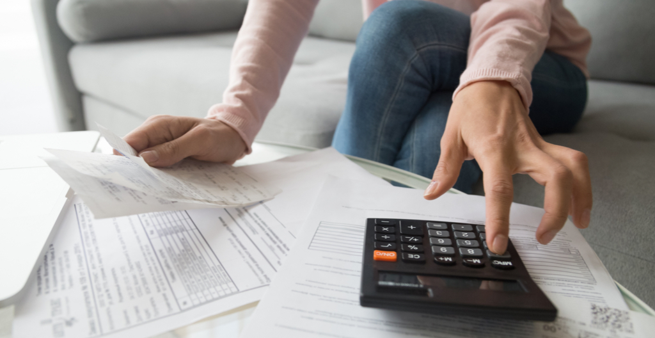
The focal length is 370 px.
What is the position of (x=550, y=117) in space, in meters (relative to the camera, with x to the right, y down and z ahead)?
(0.37, -0.09, 0.61)

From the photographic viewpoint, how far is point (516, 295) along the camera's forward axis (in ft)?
0.72

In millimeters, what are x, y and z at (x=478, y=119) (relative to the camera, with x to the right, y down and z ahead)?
(137, -45, 338)

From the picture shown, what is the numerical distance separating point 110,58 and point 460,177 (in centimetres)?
111

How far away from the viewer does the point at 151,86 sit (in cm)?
102

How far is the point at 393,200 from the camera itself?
36cm

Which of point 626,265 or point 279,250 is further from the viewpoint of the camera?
point 626,265

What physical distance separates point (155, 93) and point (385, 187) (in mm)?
862

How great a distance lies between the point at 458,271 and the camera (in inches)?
9.6

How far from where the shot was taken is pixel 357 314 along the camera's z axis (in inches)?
8.9

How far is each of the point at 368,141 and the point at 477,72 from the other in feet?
0.67

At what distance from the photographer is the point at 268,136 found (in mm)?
800

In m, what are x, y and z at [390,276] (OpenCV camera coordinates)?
(0.04, 0.07, 0.24)

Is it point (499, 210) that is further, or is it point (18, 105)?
point (18, 105)

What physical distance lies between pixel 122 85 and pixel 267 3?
29.0 inches

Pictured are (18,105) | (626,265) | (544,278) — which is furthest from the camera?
(18,105)

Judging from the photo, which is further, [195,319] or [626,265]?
[626,265]

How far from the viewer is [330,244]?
29cm

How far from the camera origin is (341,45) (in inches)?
52.8

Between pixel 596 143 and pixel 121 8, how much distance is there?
1.33 meters

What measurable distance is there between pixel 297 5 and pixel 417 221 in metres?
0.44

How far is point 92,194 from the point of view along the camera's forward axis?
0.88ft

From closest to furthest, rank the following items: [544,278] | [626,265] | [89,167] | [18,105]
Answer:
[544,278]
[89,167]
[626,265]
[18,105]
